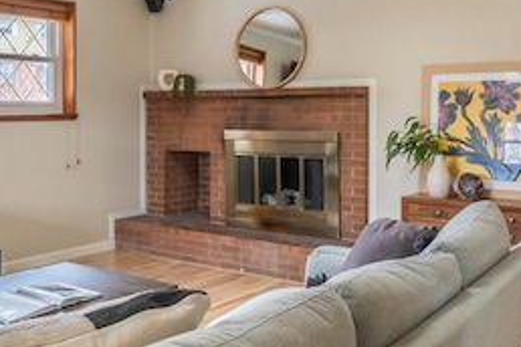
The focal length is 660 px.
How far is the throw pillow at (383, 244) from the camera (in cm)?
239.8
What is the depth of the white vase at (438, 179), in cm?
418.4
